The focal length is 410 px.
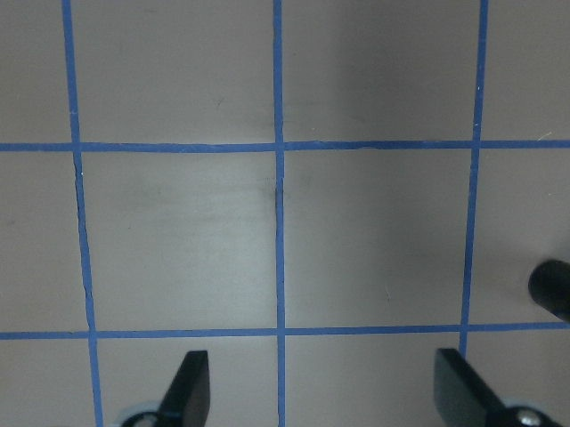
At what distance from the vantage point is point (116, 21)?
0.471 meters

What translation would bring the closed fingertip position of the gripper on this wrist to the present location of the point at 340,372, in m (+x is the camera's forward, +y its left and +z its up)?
(0.386, -0.058, -0.151)

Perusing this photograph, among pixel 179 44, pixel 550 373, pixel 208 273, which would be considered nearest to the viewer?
pixel 179 44

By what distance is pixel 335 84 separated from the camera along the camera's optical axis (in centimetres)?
49.0

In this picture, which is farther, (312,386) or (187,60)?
(312,386)

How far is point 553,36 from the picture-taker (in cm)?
49.0

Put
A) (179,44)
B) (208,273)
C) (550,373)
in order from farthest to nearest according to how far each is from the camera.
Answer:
(550,373), (208,273), (179,44)

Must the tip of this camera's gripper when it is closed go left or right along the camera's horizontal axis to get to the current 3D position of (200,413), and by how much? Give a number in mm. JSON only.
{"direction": "left", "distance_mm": 40}

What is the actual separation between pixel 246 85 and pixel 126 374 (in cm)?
39.8

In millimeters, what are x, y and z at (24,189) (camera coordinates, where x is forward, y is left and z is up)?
(497, 317, 31)

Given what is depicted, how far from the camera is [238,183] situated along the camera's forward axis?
50.4 cm

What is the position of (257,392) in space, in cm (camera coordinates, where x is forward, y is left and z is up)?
(54.7, 3.9, -23.5)

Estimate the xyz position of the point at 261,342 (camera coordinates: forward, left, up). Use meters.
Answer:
(0.536, 0.034, -0.165)

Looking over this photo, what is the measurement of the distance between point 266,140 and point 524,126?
12.42 inches

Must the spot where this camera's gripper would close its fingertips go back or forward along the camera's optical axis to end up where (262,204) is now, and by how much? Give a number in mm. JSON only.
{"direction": "forward", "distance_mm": 349}

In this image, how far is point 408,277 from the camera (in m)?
0.530

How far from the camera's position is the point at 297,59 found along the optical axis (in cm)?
48.4

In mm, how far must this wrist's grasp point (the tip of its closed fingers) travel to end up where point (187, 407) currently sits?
60

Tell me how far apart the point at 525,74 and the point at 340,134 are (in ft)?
0.769

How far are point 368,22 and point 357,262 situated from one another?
0.288 meters

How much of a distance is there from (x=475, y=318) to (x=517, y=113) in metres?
0.265

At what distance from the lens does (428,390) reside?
55.5 centimetres

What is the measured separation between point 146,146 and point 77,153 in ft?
0.269

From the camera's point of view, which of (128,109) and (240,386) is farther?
(240,386)

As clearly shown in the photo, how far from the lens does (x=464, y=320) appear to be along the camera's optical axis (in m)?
0.541

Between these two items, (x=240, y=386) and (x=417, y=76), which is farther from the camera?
(x=240, y=386)

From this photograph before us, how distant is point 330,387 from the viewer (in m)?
0.549
